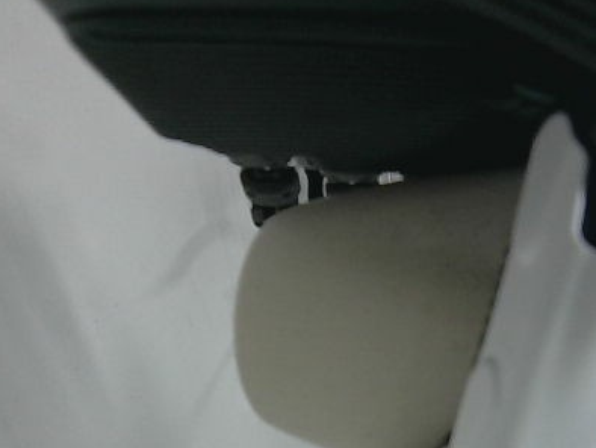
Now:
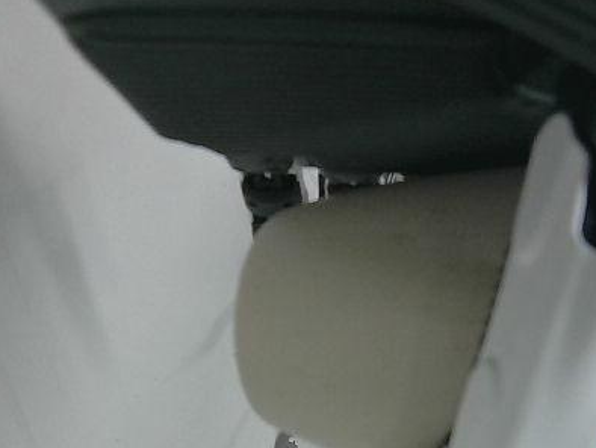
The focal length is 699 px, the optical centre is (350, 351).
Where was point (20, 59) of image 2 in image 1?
out of view
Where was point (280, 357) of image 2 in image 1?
moved
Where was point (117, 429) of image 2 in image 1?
[72, 356]
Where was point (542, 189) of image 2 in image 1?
on the gripper
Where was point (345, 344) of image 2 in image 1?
moved
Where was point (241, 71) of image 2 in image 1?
on the gripper
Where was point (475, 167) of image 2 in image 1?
on the gripper
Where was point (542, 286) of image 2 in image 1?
moved
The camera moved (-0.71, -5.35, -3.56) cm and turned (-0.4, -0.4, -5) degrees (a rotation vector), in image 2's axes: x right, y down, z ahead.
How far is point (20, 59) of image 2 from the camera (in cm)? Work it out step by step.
In image 1: out of view, so can't triangulate
Depth by eye ~ 28.4 cm
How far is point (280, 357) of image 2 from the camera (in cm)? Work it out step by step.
In image 1: it moved, so can't triangulate
Depth by eye ~ 11.9 cm
